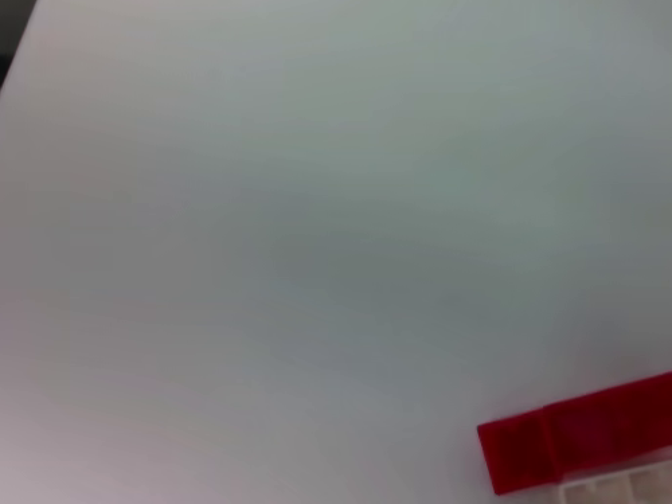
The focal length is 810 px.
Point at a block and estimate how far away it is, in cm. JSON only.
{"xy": [514, 442], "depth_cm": 18.9}
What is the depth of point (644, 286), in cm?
20.4
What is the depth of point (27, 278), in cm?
19.9
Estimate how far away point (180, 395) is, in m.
0.193
